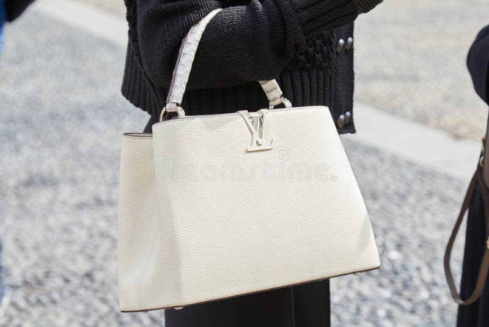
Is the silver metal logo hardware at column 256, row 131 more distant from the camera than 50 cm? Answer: Yes.
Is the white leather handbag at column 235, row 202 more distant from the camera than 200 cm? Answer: No.
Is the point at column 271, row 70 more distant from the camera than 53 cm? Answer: Yes.
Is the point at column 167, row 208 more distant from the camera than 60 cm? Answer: Yes.
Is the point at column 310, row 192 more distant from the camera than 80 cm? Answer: Yes.
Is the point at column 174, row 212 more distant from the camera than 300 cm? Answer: No.
